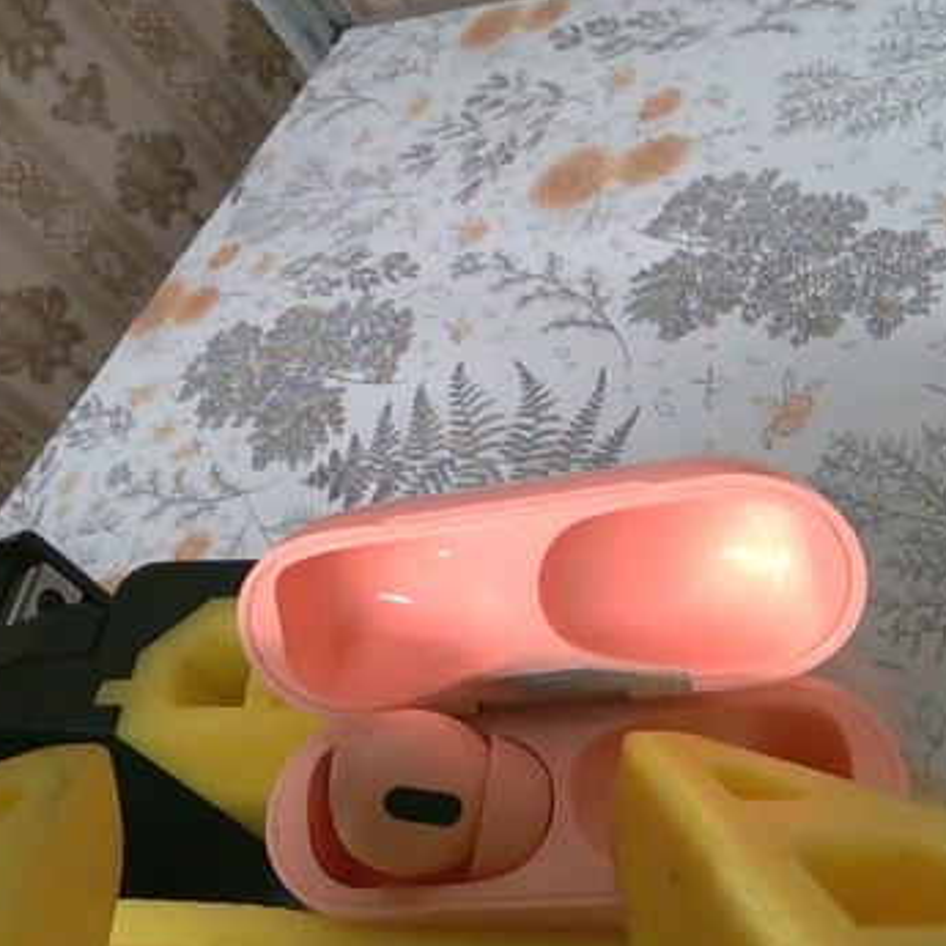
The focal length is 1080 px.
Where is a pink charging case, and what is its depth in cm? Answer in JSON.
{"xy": [670, 577], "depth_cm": 10.2}
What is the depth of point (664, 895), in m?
0.08
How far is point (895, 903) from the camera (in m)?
0.07
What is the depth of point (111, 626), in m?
0.14
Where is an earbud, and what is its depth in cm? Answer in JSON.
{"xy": [434, 802], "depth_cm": 9.8}
